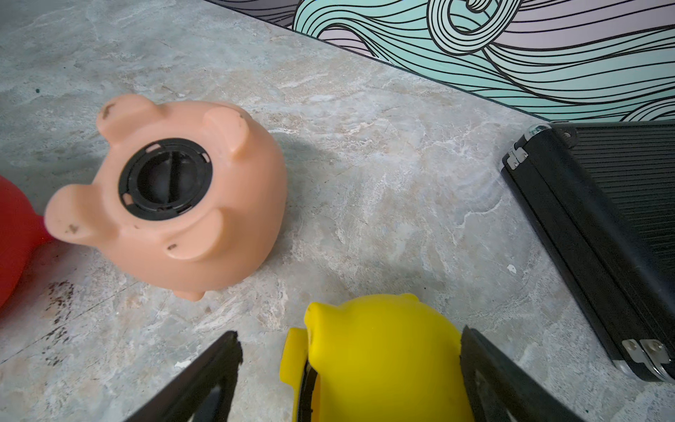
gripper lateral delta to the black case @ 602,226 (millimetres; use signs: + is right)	209
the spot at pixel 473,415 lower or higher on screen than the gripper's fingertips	lower
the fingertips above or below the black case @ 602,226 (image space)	below
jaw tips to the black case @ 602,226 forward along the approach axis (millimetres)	105
